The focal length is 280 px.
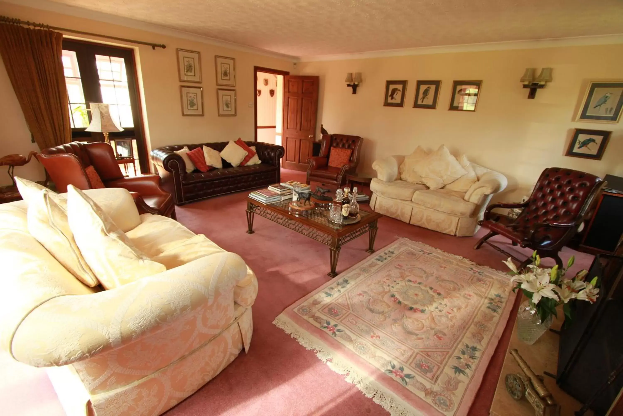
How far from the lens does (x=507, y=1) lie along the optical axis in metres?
2.46

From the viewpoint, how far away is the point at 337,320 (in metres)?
2.04

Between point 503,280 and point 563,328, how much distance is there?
110cm

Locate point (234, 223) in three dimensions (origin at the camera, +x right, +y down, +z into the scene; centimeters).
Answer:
(-98, 20, 356)

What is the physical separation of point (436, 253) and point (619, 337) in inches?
77.6

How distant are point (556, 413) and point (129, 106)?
5.58m

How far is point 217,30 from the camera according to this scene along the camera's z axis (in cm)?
414

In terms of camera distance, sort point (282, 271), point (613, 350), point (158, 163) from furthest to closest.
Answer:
point (158, 163) > point (282, 271) > point (613, 350)

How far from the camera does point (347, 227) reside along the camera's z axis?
2559mm

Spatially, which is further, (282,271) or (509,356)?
(282,271)

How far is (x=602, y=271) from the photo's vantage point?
1476 millimetres

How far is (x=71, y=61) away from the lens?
12.2ft

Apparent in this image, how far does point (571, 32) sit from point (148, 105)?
224 inches

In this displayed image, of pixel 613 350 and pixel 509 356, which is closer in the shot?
pixel 613 350

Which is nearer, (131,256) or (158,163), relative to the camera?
(131,256)

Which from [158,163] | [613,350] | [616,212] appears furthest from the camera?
[158,163]

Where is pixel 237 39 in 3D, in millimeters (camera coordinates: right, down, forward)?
(-1248, -2846, 4691)

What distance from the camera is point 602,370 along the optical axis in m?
1.17

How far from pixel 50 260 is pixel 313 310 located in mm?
1575

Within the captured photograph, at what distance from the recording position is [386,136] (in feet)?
17.4

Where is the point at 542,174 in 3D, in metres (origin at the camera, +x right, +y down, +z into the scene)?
(2.60, -0.38, 3.12)

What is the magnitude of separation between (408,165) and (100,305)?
13.8 ft

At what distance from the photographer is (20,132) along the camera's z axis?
3318mm
